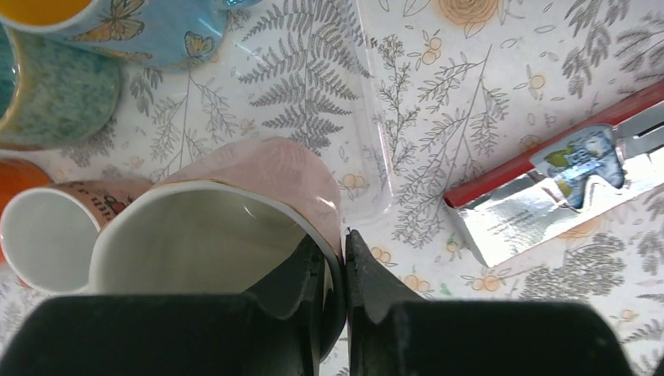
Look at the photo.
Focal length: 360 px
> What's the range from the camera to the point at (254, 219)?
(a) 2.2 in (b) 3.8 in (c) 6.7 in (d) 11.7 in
(c) 6.7 in
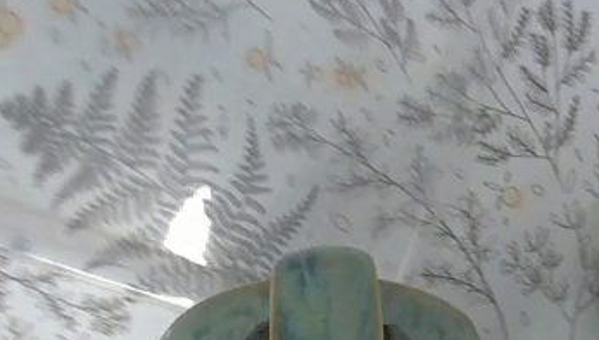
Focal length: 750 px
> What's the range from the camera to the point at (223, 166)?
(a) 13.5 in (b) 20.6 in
(a) 13.5 in
